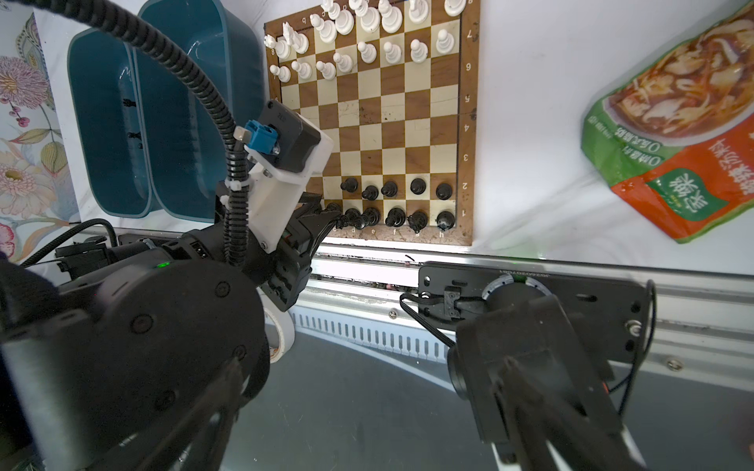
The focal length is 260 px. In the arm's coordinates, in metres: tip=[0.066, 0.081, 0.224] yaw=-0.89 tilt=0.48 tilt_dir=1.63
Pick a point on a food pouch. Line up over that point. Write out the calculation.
Food pouch: at (677, 134)
Going straight down, the gripper lands at: (439, 238)
Offset right in the image ≈ 0.169 m
Offset up in the image ≈ 0.091 m
Image right, in the arm's axes = (cos(yaw), sin(yaw)) = (cos(-0.89), sin(-0.89)) = (0.629, -0.777)
Image up, in the arm's axes = (-sin(yaw), cos(yaw)) = (0.777, 0.629)
Move = offset right × image right + offset up × image up = 0.169 × (0.629, -0.777) + 0.091 × (0.777, 0.629) = (0.177, -0.074) m
Target = tip + move = (0.066, 0.081) + (0.177, -0.074) = (0.243, 0.007) m
Length of the move = √(0.177² + (-0.074)²) = 0.192 m
Already lined up (within 0.02 m)? 0.192 ≥ 0.02, so no
